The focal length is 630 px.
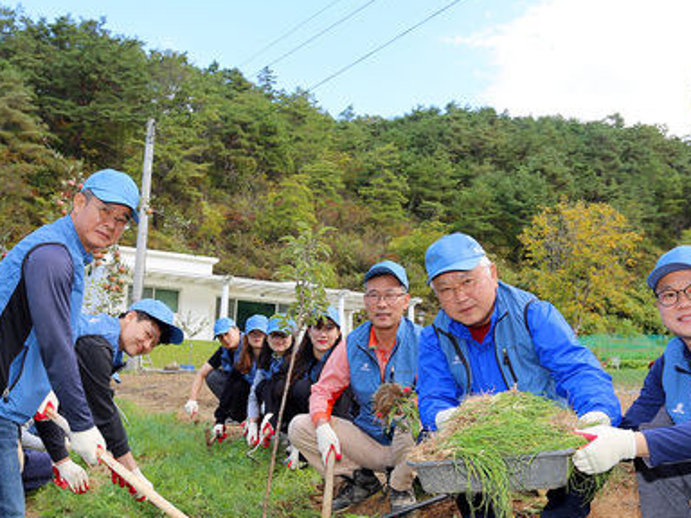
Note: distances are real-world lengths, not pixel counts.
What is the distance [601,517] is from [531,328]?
160cm

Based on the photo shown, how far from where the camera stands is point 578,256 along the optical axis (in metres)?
24.8

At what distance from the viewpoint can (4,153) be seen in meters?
29.6

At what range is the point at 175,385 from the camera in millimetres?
12603

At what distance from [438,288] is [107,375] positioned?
1.85 meters

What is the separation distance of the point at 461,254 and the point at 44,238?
5.80 feet

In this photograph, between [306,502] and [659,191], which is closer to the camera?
[306,502]

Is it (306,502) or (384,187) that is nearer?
(306,502)

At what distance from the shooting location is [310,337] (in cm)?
522

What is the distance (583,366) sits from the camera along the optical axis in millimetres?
2720

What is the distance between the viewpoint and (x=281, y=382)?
5.81 metres

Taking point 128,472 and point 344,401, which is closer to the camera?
point 128,472

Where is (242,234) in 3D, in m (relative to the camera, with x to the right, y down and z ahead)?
(-5.89, -1.36, 36.24)

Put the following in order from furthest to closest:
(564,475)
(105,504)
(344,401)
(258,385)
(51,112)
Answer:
(51,112) > (258,385) > (344,401) > (105,504) > (564,475)

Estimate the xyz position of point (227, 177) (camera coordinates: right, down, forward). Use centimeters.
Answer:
(-763, -528, 4143)

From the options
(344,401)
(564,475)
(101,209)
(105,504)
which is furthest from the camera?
(344,401)

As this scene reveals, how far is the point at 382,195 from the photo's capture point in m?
44.3

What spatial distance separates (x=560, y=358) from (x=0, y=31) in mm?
45180

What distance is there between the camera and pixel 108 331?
3551 millimetres

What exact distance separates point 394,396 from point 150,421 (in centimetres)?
482

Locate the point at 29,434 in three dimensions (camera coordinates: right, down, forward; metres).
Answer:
(-2.08, 1.16, 4.14)

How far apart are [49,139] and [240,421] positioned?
32.3 meters

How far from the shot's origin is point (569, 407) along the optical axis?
276cm
